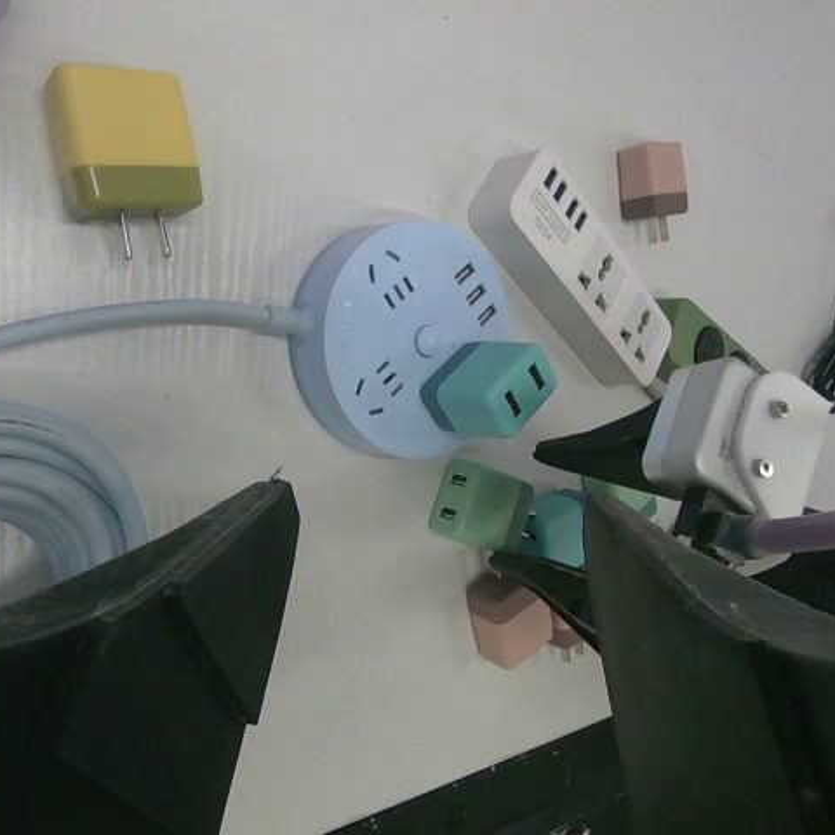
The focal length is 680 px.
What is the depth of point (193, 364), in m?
0.27
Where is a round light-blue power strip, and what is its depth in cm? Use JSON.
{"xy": [366, 331], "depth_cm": 28.5}
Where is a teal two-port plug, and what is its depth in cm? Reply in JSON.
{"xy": [493, 390], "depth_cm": 27.4}
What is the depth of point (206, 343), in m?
0.27
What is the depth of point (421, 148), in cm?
33.0
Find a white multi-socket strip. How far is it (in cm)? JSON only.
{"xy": [566, 244], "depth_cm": 35.9}
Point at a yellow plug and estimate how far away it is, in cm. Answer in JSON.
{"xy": [122, 148], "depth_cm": 21.9}
